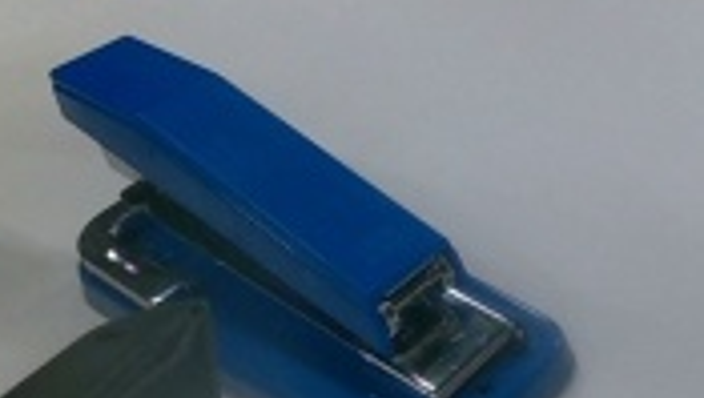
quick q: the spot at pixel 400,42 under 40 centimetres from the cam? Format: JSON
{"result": true}
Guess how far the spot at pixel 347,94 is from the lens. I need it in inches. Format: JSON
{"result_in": 12.1}
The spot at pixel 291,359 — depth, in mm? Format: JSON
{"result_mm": 194}
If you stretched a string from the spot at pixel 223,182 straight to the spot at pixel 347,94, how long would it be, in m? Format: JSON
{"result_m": 0.125}
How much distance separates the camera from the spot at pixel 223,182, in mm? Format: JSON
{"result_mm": 190}
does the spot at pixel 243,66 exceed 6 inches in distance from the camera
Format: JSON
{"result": true}
